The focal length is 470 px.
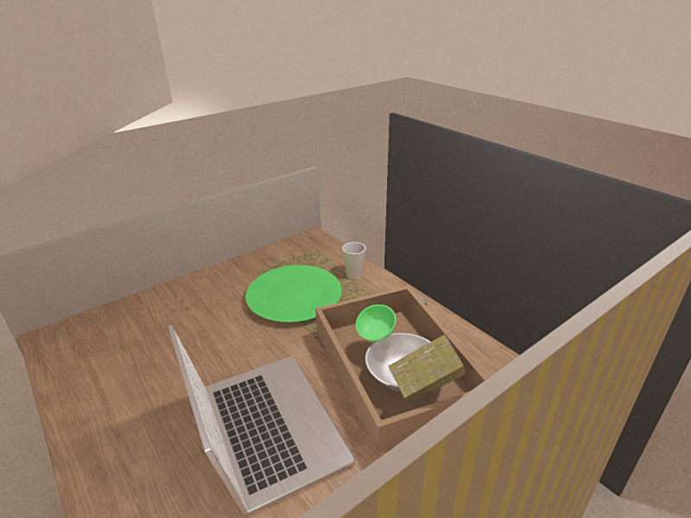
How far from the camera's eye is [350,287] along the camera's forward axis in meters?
1.364

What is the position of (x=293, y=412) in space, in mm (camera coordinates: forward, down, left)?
(974, 319, 109)

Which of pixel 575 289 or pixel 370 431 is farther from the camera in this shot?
pixel 575 289

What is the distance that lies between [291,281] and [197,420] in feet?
2.273

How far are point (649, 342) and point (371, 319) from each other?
22.36 inches

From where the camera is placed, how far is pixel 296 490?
32.86 inches

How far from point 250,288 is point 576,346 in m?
0.961

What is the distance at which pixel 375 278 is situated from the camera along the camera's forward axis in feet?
4.611

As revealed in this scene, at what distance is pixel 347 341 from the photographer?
1166 millimetres

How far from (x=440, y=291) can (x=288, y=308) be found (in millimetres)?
745

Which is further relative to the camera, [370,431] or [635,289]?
[370,431]

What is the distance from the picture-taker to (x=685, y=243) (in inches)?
27.04

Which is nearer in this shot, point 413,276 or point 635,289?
point 635,289

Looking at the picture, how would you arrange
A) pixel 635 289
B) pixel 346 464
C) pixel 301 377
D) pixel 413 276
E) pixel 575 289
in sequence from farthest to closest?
1. pixel 413 276
2. pixel 575 289
3. pixel 301 377
4. pixel 346 464
5. pixel 635 289

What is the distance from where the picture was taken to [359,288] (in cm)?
135.9

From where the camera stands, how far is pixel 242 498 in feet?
2.623

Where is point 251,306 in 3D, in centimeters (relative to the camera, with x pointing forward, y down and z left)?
(126.6, 12.9, 25.3)

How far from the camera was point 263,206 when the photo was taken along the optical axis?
1.512 m

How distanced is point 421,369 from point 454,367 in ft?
0.212

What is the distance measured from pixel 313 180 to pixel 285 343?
0.636 m

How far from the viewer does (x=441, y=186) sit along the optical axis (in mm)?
1618

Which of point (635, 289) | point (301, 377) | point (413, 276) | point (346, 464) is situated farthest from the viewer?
point (413, 276)

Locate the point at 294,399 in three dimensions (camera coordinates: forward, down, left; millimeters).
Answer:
(1003, 300, 110)
